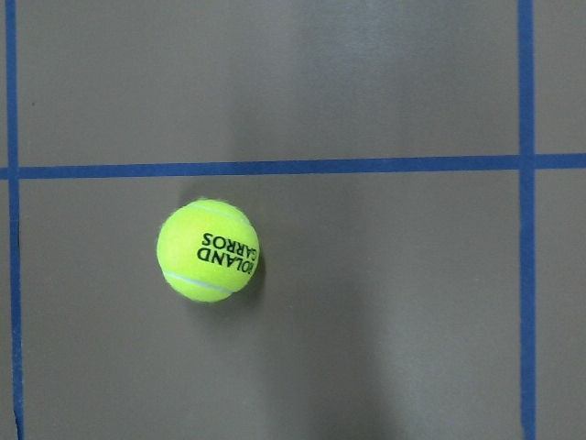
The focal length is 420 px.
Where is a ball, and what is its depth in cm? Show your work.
Location: (208, 251)
Endpoints: (163, 275), (251, 226)
Span in the image = √((251 − 163)² + (275 − 226)²) = 101 px
Real span ≈ 6.2 cm
Distance = focal length × real span / span in the image = 420 × 6.2 / 101 = 25.8 cm
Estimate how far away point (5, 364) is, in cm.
34.5
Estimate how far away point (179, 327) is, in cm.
32.2
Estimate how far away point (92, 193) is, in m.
0.33
